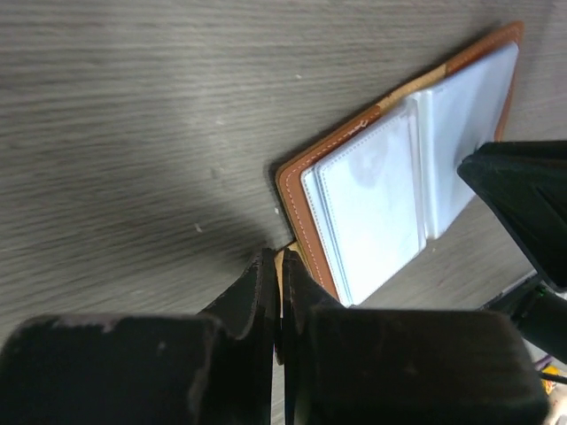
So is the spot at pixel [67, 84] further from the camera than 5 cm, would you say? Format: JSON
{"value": true}

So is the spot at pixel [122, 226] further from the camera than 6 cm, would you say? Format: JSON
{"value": true}

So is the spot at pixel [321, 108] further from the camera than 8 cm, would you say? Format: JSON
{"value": true}

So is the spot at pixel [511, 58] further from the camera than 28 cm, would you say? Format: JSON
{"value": false}

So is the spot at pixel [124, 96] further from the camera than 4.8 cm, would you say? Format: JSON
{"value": true}

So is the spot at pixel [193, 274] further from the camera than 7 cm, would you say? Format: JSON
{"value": true}

